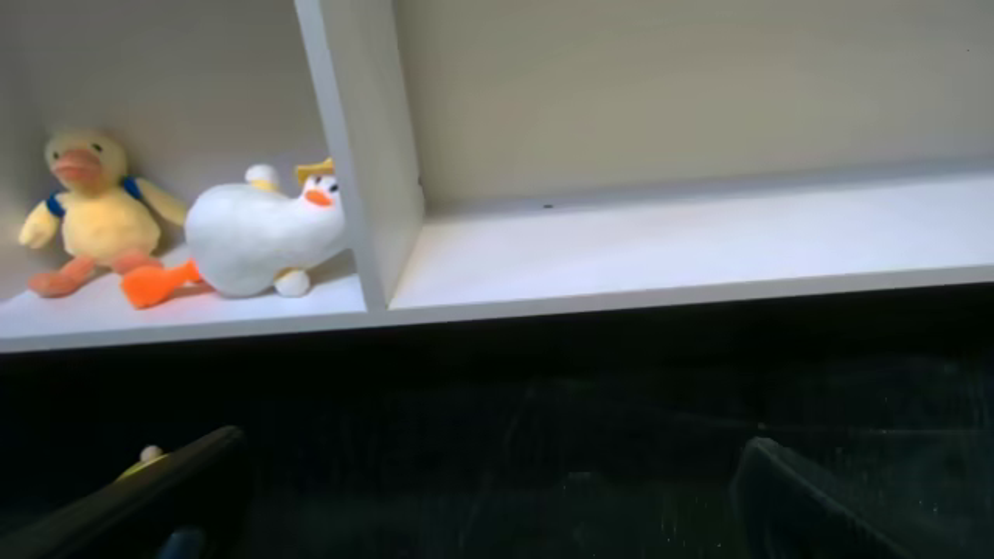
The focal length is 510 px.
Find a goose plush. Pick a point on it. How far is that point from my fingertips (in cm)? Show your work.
Where the fingertips would meet: pixel (495, 440), depth ≈ 9.9 cm
Goose plush: pixel (257, 238), depth ≈ 32.9 cm
Ahead = object depth - fingertip depth = 32.9 - 9.9 = 23.0 cm
Right of the fingertips ≈ -15.4 cm
Down from the fingertips ≈ -6.0 cm
Distance = √(ahead² + right² + down²) = √(23.0² + (-15.4)² + (-6.0)²) = 28.3 cm
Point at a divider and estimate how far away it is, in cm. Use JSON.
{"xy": [365, 148], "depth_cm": 30.7}
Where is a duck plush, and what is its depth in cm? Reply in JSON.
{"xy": [86, 193], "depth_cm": 39.7}
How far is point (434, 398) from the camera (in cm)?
36.7
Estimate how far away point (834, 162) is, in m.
0.466
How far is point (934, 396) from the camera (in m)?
0.320
